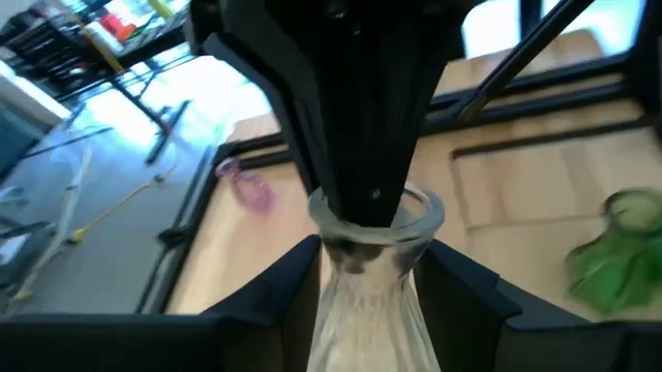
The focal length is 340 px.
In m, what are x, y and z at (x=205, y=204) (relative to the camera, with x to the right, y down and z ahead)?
(-0.265, 0.031, 0.691)

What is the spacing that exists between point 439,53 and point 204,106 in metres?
3.34

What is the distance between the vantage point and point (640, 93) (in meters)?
0.44

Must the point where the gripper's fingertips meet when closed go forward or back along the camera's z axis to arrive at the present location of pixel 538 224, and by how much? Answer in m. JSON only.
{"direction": "forward", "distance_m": 0.303}

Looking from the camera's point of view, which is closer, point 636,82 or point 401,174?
point 401,174

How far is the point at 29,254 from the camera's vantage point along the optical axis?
2652 millimetres

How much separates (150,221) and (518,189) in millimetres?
2459

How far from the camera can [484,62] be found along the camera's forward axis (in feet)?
2.00

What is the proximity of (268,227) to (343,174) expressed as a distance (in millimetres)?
541

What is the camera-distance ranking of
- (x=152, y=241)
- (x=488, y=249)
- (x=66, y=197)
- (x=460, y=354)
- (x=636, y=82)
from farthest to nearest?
(x=66, y=197)
(x=152, y=241)
(x=636, y=82)
(x=488, y=249)
(x=460, y=354)

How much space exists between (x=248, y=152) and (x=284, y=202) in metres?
0.19

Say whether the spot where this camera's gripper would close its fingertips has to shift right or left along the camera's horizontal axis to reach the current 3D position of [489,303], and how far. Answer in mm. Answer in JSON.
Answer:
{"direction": "right", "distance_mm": 19}

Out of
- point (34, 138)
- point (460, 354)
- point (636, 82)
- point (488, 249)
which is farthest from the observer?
point (34, 138)

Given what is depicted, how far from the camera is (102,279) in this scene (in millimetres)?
2189

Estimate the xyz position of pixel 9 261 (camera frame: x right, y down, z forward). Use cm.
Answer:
(-254.8, 57.3, 261.0)

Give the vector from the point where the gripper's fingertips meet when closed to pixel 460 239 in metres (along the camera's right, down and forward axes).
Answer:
(0.158, 0.047, 0.334)

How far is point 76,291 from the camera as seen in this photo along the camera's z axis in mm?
2236

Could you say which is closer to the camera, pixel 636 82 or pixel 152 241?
pixel 636 82

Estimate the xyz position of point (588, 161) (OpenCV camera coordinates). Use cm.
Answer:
(33.2, -3.6, 43.2)

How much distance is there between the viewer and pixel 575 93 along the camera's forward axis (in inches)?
19.42

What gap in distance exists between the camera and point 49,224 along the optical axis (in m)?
2.94

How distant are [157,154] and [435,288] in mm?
3238

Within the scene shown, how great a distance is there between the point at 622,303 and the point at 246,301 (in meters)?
0.34

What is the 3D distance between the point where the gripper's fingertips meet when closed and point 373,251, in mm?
22

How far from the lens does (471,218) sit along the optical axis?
454 mm

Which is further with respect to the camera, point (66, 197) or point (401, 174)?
point (66, 197)

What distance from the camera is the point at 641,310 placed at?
273 mm
